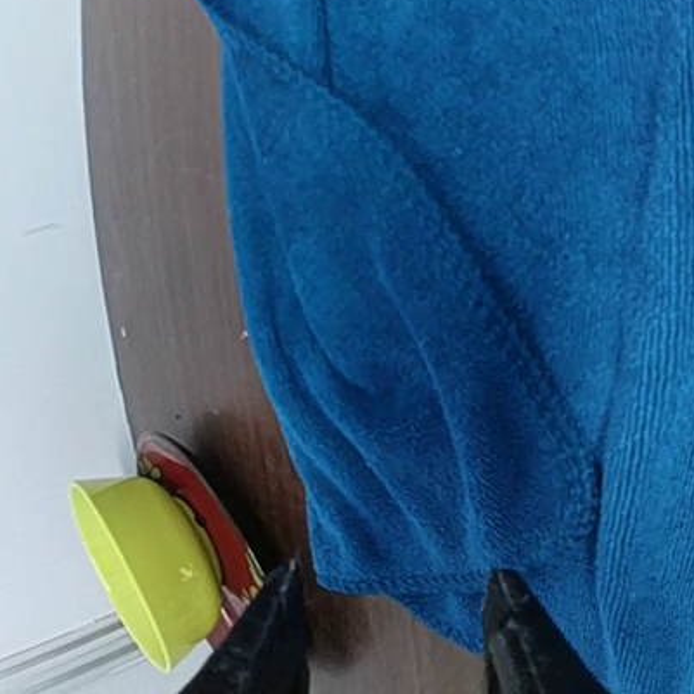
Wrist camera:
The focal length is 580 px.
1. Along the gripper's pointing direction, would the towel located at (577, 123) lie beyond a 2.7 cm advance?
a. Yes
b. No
a. Yes
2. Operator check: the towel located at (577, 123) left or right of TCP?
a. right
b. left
a. right
